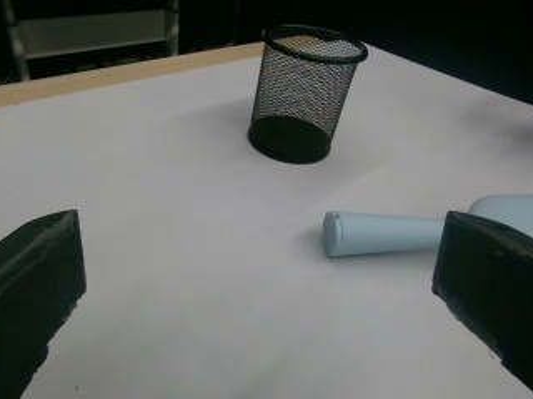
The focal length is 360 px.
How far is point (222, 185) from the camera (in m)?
0.299
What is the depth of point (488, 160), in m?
0.387
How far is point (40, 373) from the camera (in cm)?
17.2
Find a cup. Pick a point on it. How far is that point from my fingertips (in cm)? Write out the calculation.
Where the fingertips would meet: pixel (257, 223), depth ≈ 11.4 cm
Cup: pixel (310, 60), depth ≈ 27.2 cm
Forward = object depth - fingertip depth = 27.2 - 11.4 = 15.8 cm
Right of the fingertips ≈ 5.4 cm
Down from the fingertips ≈ -11.2 cm
Straight-line distance = √(forward² + right² + down²) = √(15.8² + 5.4² + (-11.2)²) = 20.1 cm
